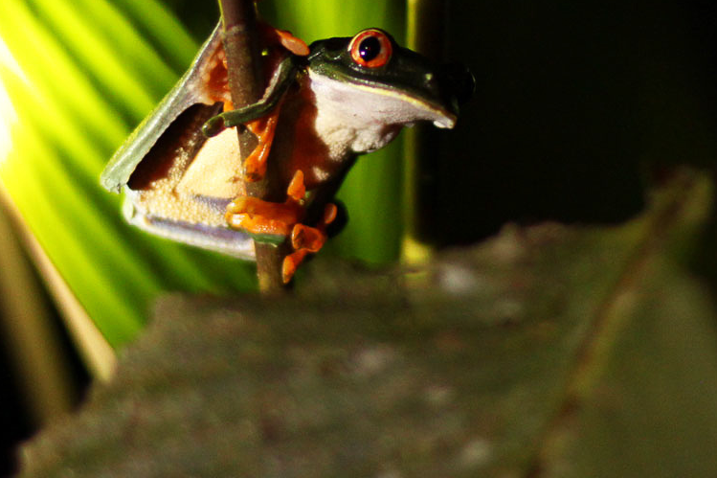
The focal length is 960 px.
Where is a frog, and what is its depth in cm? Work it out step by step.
Pixel: (285, 124)
Edge pixels: (123, 206), (461, 65)
Apparent size = √((461 − 123)² + (206 − 65)²) = 366 px
Real size ≈ 5.4 cm
Depth = focal length × real size / apparent size = 960 × 5.4 / 366 = 14.2 cm
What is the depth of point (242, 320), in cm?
9.3
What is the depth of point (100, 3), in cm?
16.4
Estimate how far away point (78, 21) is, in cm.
16.3
